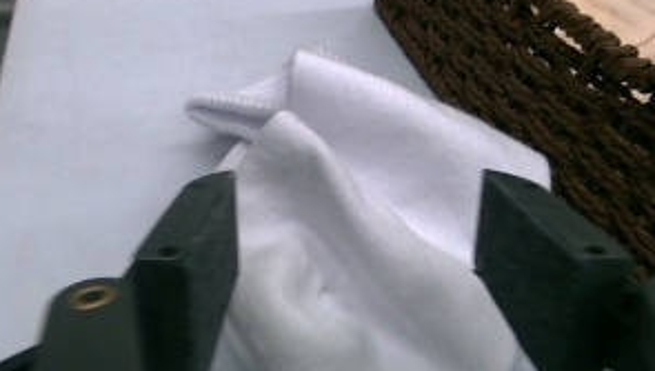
What's the 3D distance pixel (642,149) to the spot at (371,269)? Reply in plain English. -> That's roughly 0.095 m.
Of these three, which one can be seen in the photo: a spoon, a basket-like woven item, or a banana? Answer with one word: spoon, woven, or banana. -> woven
Is pixel (9,78) more in the foreground than pixel (642,149)? -> No.
depth of pixel (653,247)
Reply in plain English. -> The camera is 0.156 m from pixel (653,247).
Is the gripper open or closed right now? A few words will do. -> It's open.
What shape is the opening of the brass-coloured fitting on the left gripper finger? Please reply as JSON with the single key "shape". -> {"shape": "round"}
